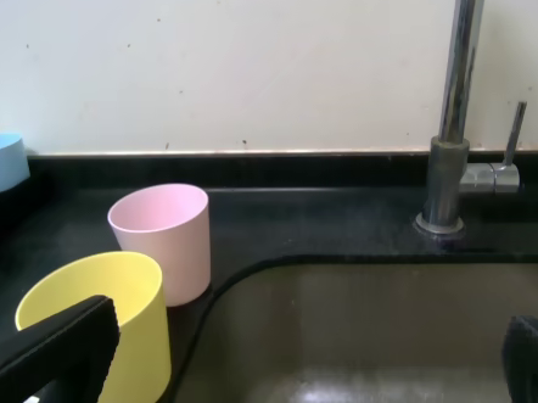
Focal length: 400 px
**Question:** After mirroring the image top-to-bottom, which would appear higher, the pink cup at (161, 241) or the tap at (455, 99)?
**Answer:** The pink cup.

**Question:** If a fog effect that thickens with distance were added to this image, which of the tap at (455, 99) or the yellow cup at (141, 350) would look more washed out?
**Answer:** The tap.

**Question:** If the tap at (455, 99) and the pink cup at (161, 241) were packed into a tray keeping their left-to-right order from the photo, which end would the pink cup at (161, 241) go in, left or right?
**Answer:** Left.

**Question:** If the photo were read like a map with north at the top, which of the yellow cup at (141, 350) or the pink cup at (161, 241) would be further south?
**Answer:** The yellow cup.

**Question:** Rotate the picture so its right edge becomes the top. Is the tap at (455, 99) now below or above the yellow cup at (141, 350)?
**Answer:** Above.

